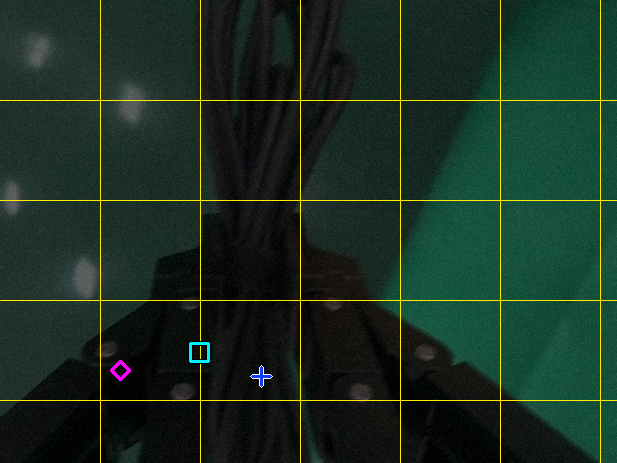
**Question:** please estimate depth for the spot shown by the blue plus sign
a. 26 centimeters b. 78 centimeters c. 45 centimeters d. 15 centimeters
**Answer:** d.

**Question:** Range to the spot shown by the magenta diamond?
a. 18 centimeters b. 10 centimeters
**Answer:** b.

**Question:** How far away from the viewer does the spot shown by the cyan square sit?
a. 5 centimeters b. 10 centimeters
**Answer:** b.

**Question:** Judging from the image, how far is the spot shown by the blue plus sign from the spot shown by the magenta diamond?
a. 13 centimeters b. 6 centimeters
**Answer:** b.

